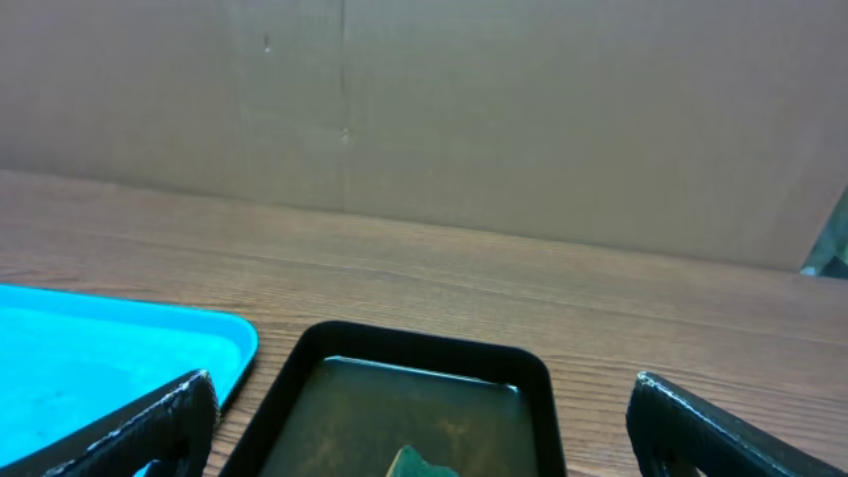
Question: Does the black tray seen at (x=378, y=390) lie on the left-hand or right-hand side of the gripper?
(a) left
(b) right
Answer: a

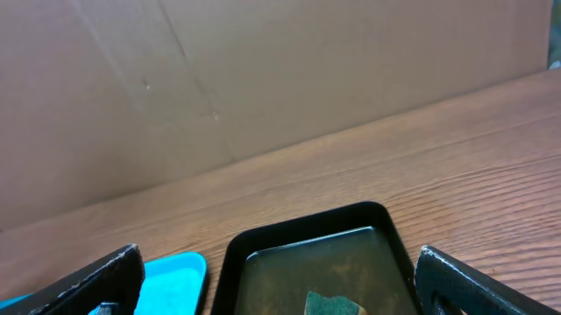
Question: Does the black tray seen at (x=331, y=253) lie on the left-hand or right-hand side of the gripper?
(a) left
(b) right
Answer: b

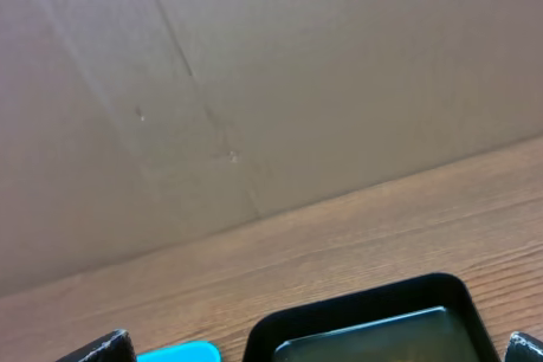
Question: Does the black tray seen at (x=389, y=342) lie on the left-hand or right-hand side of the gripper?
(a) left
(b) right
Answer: b

